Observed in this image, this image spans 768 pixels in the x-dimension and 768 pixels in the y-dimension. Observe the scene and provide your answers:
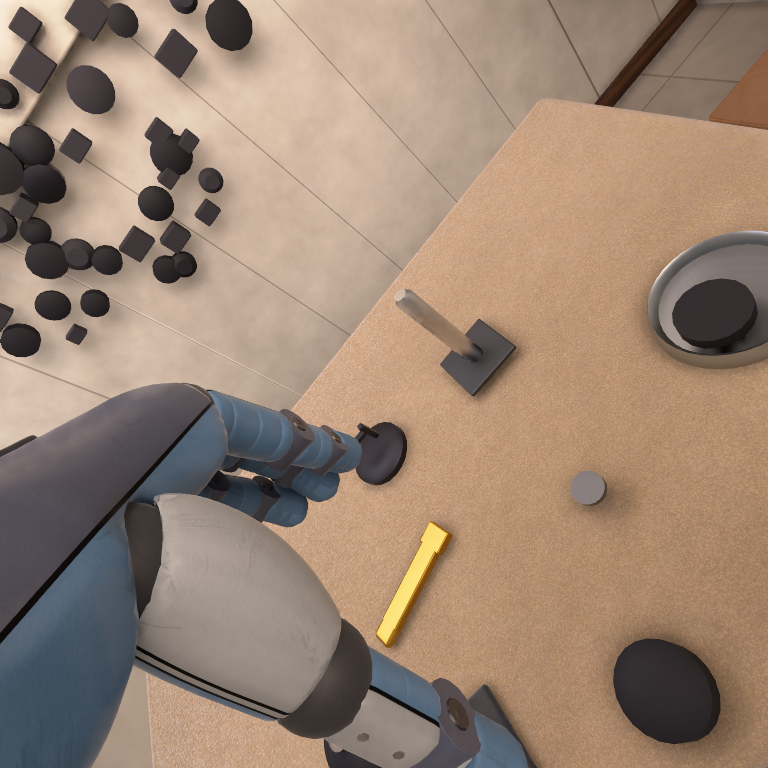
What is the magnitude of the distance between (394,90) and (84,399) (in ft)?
4.367

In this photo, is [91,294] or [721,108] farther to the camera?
[91,294]

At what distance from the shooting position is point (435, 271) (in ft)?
3.289

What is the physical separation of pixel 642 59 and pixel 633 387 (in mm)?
1718

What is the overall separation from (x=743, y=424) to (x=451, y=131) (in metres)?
1.418

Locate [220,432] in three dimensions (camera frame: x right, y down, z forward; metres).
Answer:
(-0.034, 0.010, 0.107)

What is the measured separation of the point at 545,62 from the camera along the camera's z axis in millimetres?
1681

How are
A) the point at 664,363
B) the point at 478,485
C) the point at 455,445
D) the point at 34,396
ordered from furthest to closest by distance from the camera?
the point at 34,396, the point at 455,445, the point at 478,485, the point at 664,363

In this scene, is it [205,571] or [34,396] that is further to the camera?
[34,396]

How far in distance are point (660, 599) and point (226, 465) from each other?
21.26 inches

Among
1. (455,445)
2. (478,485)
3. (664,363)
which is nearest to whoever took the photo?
(664,363)

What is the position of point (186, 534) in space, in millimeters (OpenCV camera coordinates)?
(-28, 21, 74)

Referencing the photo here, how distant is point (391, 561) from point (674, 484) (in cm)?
40.7

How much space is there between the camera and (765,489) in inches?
20.16

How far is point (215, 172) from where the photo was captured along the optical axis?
136.6 cm

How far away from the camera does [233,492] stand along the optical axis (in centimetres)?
16.4

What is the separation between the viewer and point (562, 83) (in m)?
1.745

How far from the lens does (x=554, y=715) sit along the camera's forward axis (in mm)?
554

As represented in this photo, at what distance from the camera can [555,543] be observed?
0.629m

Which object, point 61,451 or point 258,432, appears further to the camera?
point 258,432

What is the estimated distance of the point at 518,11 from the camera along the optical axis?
1.562 m

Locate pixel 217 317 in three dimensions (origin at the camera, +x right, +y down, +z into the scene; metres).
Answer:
(-0.533, -0.213, 1.663)

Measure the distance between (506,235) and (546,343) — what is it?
0.253 metres
